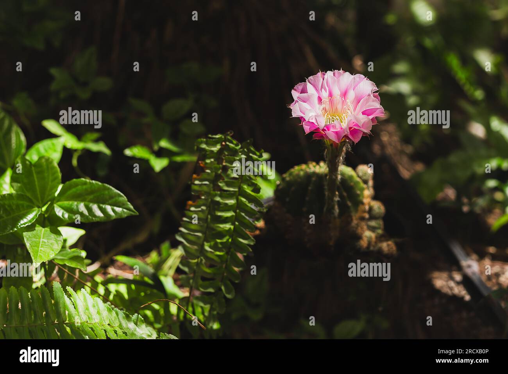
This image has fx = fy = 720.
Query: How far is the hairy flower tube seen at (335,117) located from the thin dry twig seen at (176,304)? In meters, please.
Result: 0.236 meters
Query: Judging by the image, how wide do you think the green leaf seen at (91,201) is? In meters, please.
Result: 0.040 meters
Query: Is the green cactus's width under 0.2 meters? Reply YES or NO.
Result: YES
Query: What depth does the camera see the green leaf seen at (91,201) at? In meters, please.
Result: 0.698 meters
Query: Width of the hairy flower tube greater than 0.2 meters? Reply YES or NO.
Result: NO
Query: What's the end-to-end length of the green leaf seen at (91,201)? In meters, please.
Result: 0.080 meters
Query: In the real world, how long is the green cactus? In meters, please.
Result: 0.139 meters
